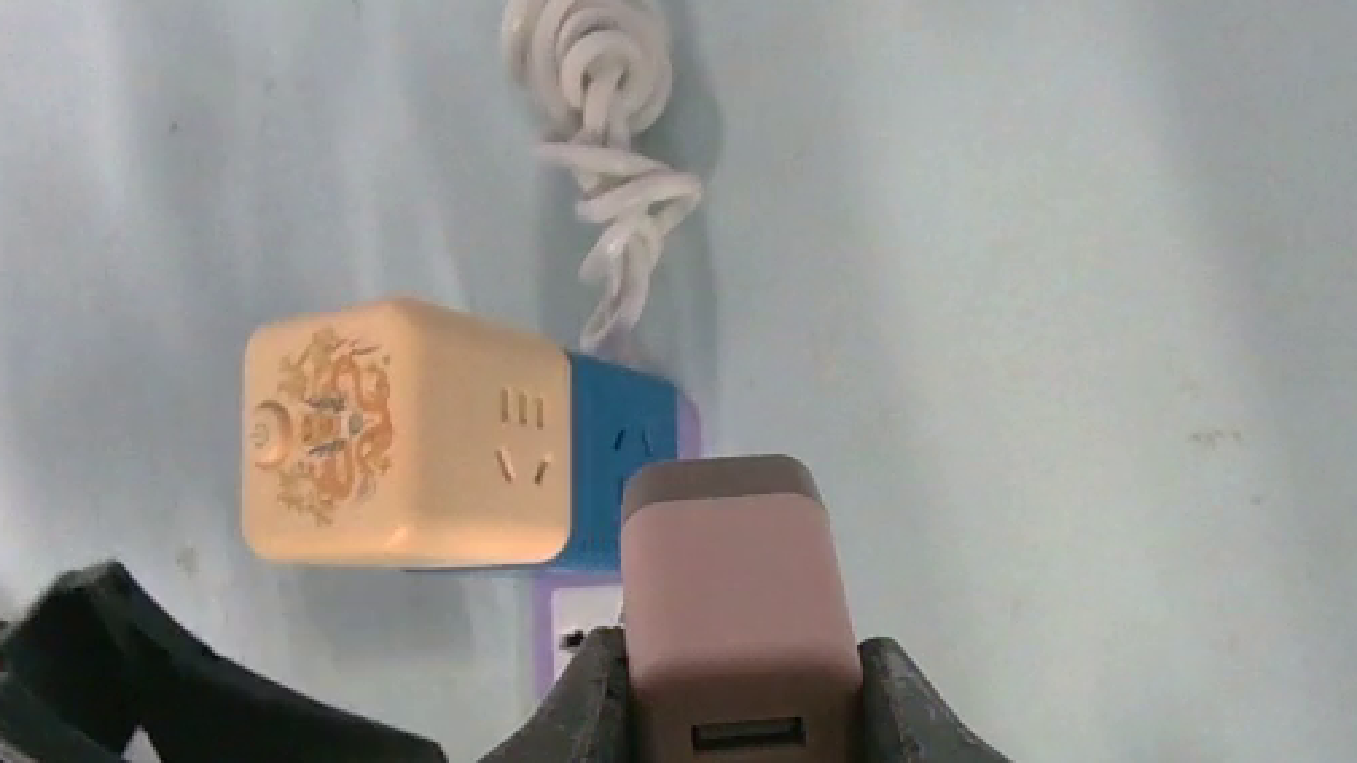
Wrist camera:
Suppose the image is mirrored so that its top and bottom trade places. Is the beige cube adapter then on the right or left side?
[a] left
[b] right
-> a
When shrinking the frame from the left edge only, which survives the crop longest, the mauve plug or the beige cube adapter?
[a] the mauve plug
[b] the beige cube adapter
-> a
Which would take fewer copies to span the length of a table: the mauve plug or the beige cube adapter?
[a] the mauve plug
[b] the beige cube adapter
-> b
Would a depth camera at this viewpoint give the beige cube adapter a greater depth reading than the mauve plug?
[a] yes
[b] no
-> a
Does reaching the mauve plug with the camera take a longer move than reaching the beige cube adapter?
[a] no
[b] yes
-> a
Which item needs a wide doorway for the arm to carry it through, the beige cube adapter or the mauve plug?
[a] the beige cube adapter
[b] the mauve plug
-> a
